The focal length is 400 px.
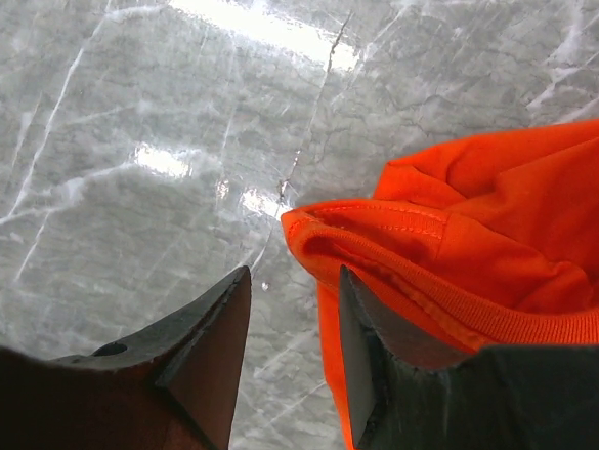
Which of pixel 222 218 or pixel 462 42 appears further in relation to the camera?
pixel 222 218

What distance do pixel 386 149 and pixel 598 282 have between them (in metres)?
0.105

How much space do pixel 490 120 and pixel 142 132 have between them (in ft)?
0.553

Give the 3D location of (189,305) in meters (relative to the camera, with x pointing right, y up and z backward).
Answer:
(-0.029, -0.021, -0.106)

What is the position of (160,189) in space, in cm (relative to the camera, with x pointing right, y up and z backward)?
(-7.4, 1.9, -21.6)

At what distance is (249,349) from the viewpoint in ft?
0.765

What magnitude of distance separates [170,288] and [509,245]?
17.7 cm

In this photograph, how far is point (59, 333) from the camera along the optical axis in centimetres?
26.0

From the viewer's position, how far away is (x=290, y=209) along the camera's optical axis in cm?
20.4

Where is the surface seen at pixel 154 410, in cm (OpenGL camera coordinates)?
(-2.2, -2.8, -6.1)

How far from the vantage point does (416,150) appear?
184mm

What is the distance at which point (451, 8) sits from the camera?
165mm

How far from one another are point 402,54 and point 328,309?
12.0 centimetres

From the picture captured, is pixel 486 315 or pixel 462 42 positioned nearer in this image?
pixel 486 315

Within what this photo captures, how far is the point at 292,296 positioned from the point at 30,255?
16.5cm

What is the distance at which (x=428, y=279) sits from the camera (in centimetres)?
15.4

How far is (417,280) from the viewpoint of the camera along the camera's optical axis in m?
0.155

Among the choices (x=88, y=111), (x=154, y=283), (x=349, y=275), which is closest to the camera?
(x=349, y=275)

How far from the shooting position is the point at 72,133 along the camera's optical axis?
0.218 metres

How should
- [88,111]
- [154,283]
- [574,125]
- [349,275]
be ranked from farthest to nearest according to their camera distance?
[154,283]
[88,111]
[574,125]
[349,275]

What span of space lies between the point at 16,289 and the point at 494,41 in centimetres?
30.1

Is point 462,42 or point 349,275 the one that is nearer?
point 349,275

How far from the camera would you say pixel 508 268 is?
0.156 meters
